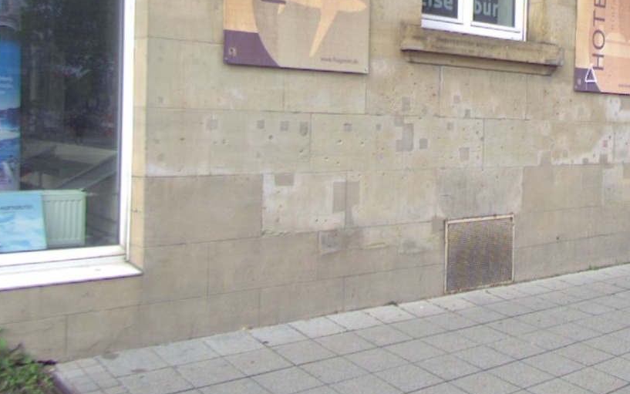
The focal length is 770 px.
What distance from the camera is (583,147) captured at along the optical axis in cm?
670

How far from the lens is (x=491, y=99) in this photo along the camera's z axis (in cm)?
596

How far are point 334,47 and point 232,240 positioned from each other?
1390 mm

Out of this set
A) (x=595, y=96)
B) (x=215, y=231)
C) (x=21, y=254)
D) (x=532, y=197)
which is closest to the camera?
(x=21, y=254)

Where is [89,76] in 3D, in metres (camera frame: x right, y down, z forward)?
(-1.26, -0.66, 4.46)

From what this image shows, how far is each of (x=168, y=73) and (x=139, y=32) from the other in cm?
29

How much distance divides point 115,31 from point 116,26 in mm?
49

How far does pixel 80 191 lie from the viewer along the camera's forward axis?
471cm

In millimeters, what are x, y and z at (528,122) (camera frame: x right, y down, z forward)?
(1803, -602, 6271)

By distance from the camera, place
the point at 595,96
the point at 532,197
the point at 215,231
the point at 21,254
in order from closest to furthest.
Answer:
the point at 21,254 < the point at 215,231 < the point at 532,197 < the point at 595,96

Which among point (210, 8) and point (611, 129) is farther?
point (611, 129)

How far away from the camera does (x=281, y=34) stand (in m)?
4.85

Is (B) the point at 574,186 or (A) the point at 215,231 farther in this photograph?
(B) the point at 574,186

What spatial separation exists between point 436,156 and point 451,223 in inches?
20.5

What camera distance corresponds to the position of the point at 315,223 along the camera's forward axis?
5139 millimetres

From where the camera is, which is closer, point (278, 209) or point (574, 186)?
point (278, 209)

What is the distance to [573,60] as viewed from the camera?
6.51 metres

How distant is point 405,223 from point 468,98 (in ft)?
3.59

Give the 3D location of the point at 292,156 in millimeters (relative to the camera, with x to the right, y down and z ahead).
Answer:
(-135, -257, 4977)

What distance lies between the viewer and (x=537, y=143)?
6320 mm

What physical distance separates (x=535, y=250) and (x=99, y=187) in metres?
3.63

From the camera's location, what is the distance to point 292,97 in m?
4.95

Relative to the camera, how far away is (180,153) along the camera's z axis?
180 inches
